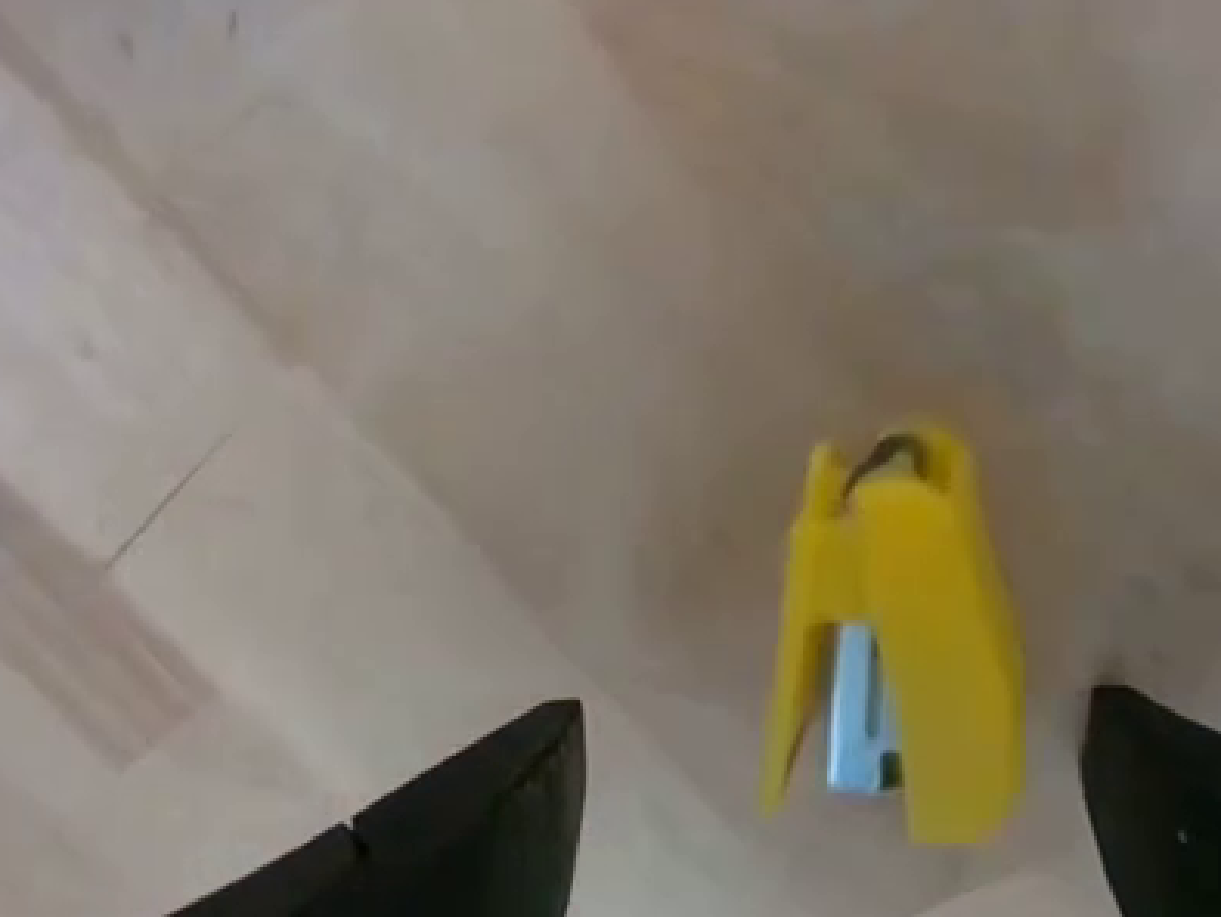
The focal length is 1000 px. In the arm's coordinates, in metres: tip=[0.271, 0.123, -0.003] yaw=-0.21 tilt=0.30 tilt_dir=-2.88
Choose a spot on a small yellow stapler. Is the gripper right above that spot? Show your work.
Small yellow stapler: at (897, 605)
Where the gripper would land: (829, 733)
Gap right in the picture ≈ 0.007 m
Gap up in the picture ≈ 0.023 m
Picture right, in the arm's axes = (cos(yaw), sin(yaw)) = (cos(-0.21), sin(-0.21)) = (0.978, -0.208)
Picture up, in the arm's axes = (-sin(yaw), cos(yaw)) = (0.208, 0.978)
Move = gap right × picture right + gap up × picture up = 0.007 × (0.978, -0.208) + 0.023 × (0.208, 0.978) = (0.012, 0.021) m
Goal = tip + move = (0.271, 0.123) + (0.012, 0.021) = (0.283, 0.144) m
Distance to move = √(0.012² + 0.021²) = 0.024 m
Lined up (within 0.02 m)? 0.024 ≥ 0.02, so no
